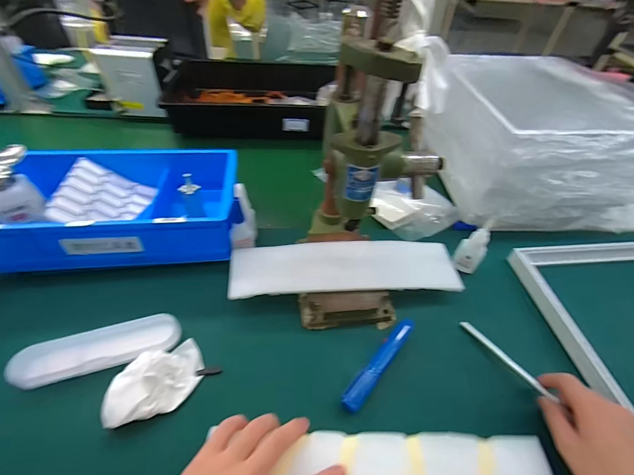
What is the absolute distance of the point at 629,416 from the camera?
30.8cm

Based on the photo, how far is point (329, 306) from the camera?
42.7 centimetres

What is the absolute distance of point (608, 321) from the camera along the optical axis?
1.897 ft

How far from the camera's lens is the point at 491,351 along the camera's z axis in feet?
1.35

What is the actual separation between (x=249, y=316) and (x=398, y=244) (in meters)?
0.25

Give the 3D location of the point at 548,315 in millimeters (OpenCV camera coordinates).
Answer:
(329, 111, 454)

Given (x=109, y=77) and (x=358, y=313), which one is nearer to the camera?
(x=358, y=313)

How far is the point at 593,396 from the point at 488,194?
28.8cm

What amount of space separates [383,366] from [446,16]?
255.0 centimetres

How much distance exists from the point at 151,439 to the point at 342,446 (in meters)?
0.22

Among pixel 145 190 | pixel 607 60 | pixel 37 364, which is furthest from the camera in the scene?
pixel 607 60

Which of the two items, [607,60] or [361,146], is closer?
[361,146]

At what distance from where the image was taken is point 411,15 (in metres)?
0.34

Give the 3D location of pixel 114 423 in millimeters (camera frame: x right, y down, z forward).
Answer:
(-212, 194, 333)

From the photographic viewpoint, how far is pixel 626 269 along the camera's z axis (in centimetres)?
55.6

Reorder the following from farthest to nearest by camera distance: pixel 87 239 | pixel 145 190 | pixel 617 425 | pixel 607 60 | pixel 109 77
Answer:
pixel 607 60 > pixel 109 77 > pixel 145 190 > pixel 87 239 > pixel 617 425

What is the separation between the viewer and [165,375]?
36.9cm

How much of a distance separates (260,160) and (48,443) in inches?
26.49

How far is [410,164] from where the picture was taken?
35.2 cm

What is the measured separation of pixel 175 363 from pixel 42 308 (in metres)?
0.24

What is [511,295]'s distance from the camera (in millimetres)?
488

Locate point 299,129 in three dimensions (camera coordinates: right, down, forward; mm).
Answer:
(-39, -244, 716)

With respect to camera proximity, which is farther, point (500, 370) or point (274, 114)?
point (274, 114)
